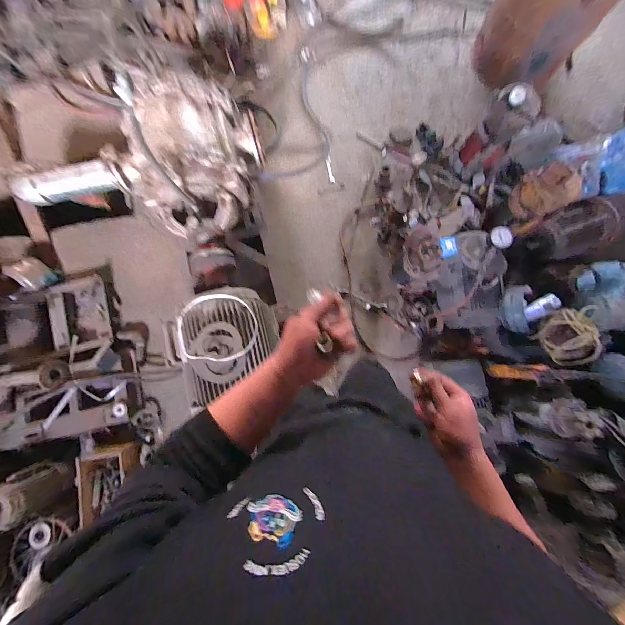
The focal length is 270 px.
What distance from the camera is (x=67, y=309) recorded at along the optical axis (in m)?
1.47

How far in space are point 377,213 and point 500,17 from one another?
120.9 cm

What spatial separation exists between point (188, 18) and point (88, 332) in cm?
203.6

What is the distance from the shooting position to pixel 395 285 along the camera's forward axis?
1.53 meters

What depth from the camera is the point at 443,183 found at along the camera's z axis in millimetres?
1555

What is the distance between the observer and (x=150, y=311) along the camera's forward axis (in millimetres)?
1501

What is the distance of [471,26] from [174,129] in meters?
2.02

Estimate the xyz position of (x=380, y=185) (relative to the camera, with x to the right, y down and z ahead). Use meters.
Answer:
(0.409, -0.765, 1.604)

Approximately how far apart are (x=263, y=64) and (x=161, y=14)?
0.64 meters

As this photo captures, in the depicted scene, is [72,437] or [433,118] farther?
[433,118]

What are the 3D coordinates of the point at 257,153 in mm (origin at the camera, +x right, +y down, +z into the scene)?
(-253, -727, 1216)

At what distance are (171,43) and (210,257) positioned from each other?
1627mm

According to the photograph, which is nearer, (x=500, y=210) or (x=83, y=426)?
(x=83, y=426)

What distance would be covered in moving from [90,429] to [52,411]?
7.48 inches

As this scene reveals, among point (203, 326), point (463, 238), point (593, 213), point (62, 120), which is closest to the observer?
point (203, 326)

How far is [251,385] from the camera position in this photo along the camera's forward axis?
38.1cm

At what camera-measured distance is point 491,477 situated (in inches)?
15.57

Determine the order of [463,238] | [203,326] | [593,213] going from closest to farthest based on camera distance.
[203,326] → [463,238] → [593,213]

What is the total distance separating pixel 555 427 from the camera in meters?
1.11

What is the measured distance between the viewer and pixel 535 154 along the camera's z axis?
136.8cm

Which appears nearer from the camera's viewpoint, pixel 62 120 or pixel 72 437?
pixel 72 437

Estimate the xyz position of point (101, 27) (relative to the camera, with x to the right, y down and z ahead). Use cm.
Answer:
(-132.9, -179.5, 166.9)

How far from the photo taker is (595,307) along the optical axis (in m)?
1.23
